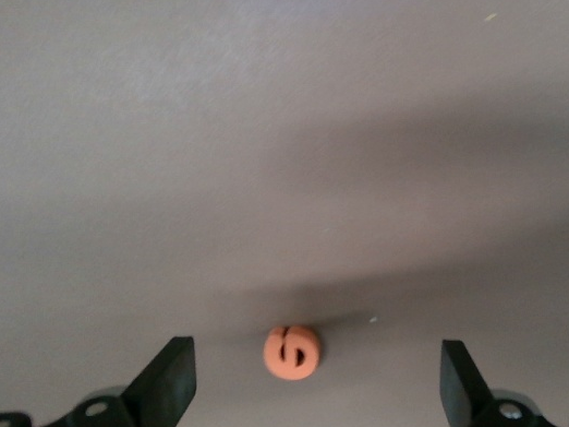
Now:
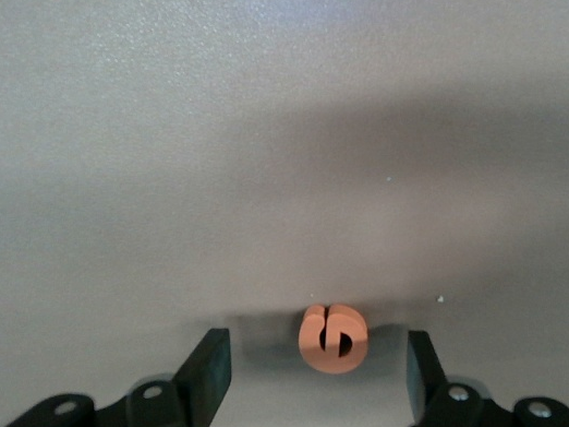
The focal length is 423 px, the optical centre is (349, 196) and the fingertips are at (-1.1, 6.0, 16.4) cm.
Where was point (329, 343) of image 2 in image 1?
[288, 356]
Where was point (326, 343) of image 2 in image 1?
[285, 356]
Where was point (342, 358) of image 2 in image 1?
[299, 367]
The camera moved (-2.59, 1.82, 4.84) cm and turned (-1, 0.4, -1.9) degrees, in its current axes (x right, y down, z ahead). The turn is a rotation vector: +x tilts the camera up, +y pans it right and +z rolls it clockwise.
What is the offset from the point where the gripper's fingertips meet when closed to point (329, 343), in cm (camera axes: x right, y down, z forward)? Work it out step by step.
Match in image 1: (288, 356)
Lens distortion: small
Without the rotation = (288, 356) rotated by (1, -0.4, 1.9) degrees = (280, 346)
Parallax in x = 280 - 329 = -49 px
Pixels from centre = 280 - 349 = -69 px
Depth = (focal length * move right - pixels from centre * move ahead) / parallax = (423 * (-2.59) - (-69) * 4.84) / (-49) = (-1095.57 - (-333.96)) / (-49) = -761.61 / (-49) = 15.5 cm
Right of the camera = (x - centre x) * depth / focal length = (329 - 349) * 15.5 / 423 = -0.7 cm
Down from the camera = (y - centre y) * depth / focal length = (343 - 196) * 15.5 / 423 = 5.4 cm
Offset = (right, down, depth) - fingertips = (-0.7, 5.4, 15.5) - (-1.1, 6.0, 16.4) = (0.4, -0.6, -0.9) cm
Is that point where the fingertips would close? yes
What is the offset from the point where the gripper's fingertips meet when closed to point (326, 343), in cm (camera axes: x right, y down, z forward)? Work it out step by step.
Match in image 1: (285, 356)
Lens distortion: small
Without the rotation = (285, 356) rotated by (1, -0.4, 1.9) degrees = (277, 346)
Parallax in x = 277 - 326 = -49 px
Pixels from centre = 277 - 349 = -72 px
Depth = (focal length * move right - pixels from centre * move ahead) / parallax = (423 * (-2.59) - (-72) * 4.84) / (-49) = (-1095.57 - (-348.48)) / (-49) = -747.09 / (-49) = 15.2 cm
Right of the camera = (x - centre x) * depth / focal length = (326 - 349) * 15.2 / 423 = -0.8 cm
Down from the camera = (y - centre y) * depth / focal length = (343 - 196) * 15.2 / 423 = 5.3 cm
Offset = (right, down, depth) - fingertips = (-0.8, 5.3, 15.2) - (-1.1, 6.0, 16.4) = (0.3, -0.7, -1.2) cm
Is that point where the fingertips would close? yes
